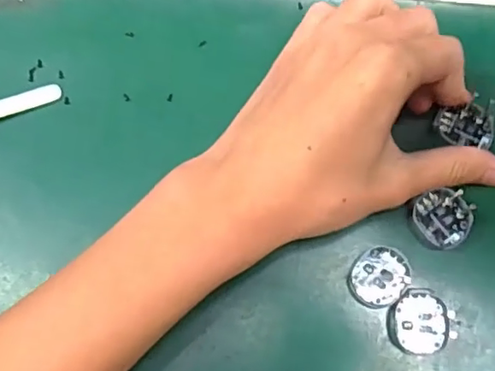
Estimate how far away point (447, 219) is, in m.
0.26
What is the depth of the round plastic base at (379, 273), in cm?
26.0
